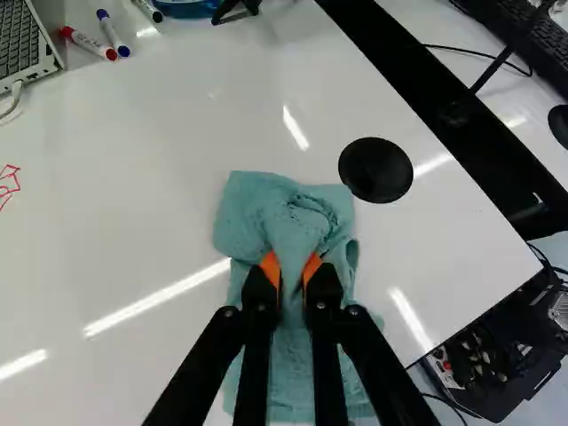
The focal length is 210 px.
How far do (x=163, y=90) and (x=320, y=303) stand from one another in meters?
0.343

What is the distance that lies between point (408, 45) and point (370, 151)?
213 mm

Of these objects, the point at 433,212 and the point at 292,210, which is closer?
the point at 292,210

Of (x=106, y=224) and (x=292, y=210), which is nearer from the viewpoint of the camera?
(x=292, y=210)

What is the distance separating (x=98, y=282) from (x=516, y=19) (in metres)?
0.647

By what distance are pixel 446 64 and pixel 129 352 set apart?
0.528 m

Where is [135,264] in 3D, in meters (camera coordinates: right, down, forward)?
(-0.163, 0.045, 0.219)

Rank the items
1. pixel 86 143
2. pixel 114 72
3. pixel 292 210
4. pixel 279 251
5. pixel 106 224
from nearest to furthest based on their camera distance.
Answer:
pixel 279 251 < pixel 292 210 < pixel 106 224 < pixel 86 143 < pixel 114 72

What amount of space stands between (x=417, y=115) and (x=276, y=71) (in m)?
0.206

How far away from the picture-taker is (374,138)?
0.884 feet

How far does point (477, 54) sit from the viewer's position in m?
0.309

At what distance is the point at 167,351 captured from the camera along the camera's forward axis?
19.5 centimetres

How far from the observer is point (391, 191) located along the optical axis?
0.248 m

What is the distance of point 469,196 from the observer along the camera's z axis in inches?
9.77

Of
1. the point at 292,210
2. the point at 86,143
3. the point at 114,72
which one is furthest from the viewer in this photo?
the point at 114,72

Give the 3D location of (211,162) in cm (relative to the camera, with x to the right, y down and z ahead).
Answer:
(-9.8, -7.1, 25.7)

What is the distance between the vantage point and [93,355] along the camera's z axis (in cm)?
19.2

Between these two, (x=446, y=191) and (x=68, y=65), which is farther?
(x=68, y=65)

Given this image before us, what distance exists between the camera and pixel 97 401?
180 mm

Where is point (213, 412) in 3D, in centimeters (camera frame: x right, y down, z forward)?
(-6.8, 16.5, 18.1)

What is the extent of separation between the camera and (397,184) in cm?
25.0

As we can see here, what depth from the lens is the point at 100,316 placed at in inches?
7.98

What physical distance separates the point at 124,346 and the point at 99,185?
181 millimetres
